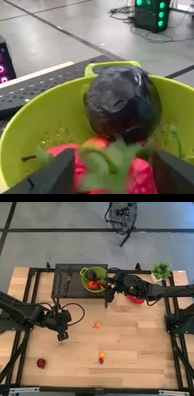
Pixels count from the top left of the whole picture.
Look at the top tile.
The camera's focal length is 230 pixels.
(1) Quick check: width of the round dark green fruit at (x=122, y=100)?
Solution: I'd estimate 0.058 metres.
(2) What is the depth value of the round dark green fruit at (x=122, y=100)?
Solution: Close to 0.162 metres.
